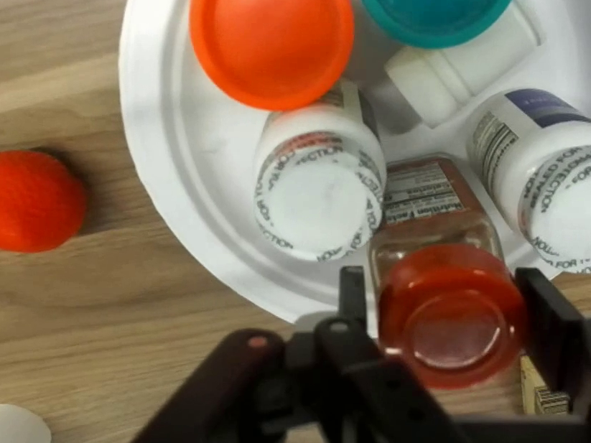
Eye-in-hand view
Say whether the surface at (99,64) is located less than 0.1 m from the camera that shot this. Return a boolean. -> false
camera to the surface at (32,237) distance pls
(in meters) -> 0.219 m
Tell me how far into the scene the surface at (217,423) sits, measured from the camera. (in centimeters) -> 9.3 cm
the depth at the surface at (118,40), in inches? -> 8.8 in
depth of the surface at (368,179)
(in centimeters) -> 15.5 cm
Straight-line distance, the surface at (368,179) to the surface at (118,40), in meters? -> 0.131 m
